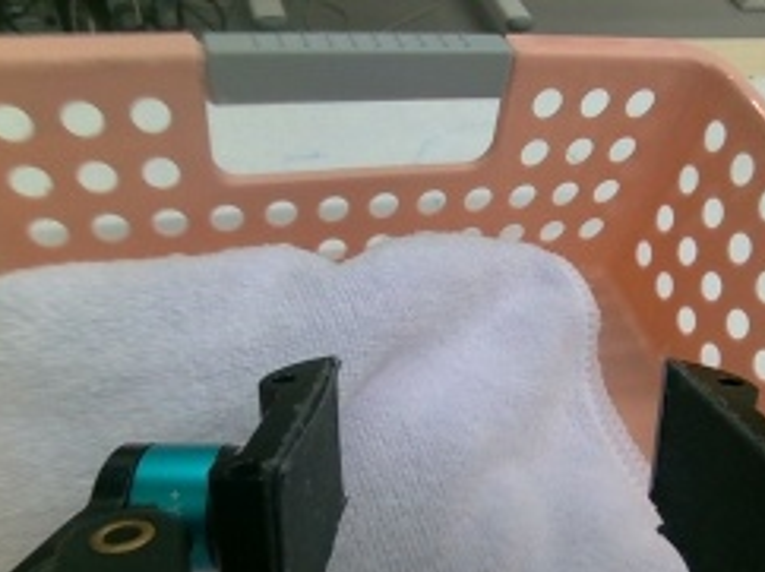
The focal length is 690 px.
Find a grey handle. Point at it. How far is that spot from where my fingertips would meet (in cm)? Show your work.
Where the fingertips would meet: pixel (492, 424), depth ≈ 11.4 cm
Grey handle: pixel (263, 67), depth ≈ 16.4 cm
Forward = object depth − fingertip depth = 16.4 − 11.4 = 5.0 cm
Right of the fingertips ≈ -5.0 cm
Down from the fingertips ≈ -8.2 cm
Straight-line distance = √(forward² + right² + down²) = √(5.0² + (-5.0)² + (-8.2)²) = 10.8 cm
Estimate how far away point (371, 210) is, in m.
0.20
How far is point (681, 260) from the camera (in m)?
0.22
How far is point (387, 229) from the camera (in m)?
0.21
